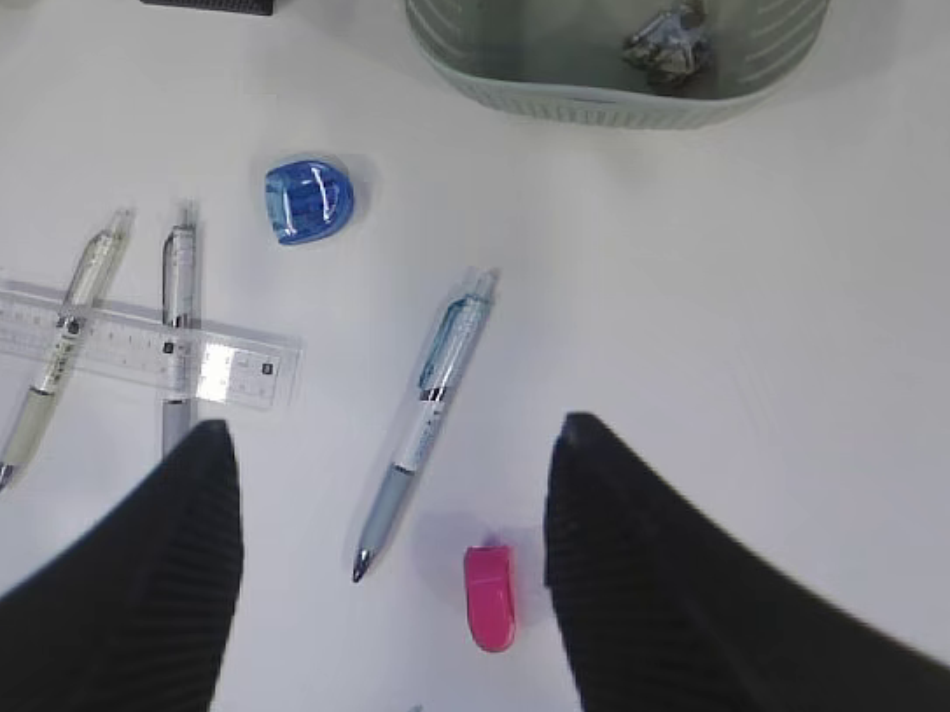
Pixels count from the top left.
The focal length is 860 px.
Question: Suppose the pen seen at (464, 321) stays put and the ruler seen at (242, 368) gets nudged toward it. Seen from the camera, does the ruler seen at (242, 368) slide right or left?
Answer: right

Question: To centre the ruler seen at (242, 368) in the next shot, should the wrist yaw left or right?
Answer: left

